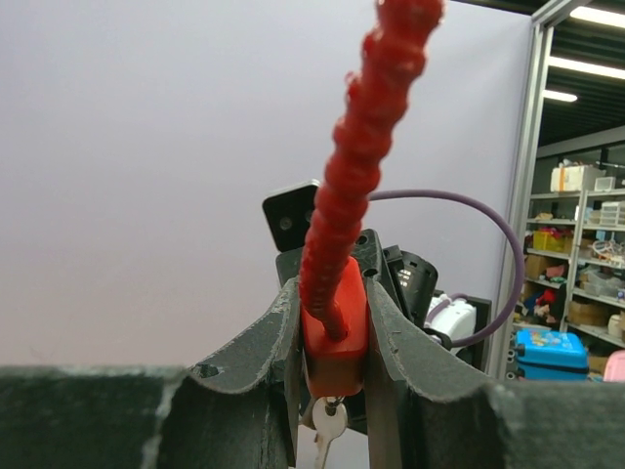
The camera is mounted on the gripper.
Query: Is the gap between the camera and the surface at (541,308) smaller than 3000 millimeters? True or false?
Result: False
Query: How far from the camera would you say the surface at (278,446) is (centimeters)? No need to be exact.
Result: 8 centimeters
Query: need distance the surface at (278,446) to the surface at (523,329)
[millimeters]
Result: 3120 millimeters
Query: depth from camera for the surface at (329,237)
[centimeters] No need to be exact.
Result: 8 centimeters
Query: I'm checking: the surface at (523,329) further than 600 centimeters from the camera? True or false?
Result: False
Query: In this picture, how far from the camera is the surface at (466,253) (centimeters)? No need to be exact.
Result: 78 centimeters
